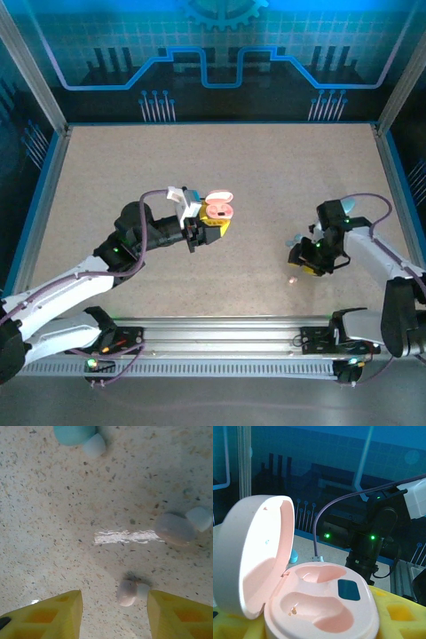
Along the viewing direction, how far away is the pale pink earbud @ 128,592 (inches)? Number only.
4.9
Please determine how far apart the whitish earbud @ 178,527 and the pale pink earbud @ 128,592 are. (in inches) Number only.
2.5
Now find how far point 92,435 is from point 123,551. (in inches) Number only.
2.9
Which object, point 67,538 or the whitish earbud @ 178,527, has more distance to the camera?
point 67,538
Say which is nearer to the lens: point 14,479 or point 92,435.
point 92,435
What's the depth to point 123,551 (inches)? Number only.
4.7
